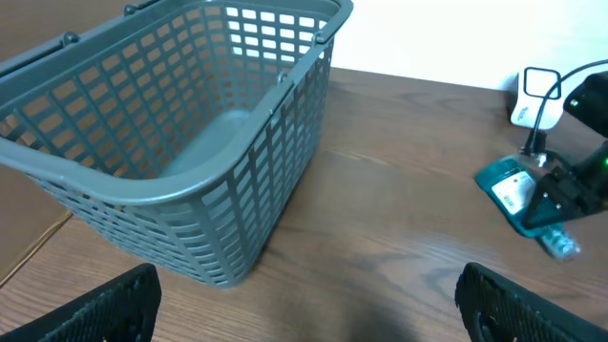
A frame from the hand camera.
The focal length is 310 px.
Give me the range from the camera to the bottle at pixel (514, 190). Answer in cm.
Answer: 49.9 centimetres.
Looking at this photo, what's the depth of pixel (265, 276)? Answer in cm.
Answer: 45.0 centimetres.
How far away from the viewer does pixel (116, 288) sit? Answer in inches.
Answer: 3.1 inches.
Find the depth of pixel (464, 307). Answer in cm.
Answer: 8.8 centimetres.
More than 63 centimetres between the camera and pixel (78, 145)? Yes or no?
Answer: No.
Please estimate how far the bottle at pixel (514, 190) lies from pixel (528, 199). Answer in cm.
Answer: 2.3 centimetres.
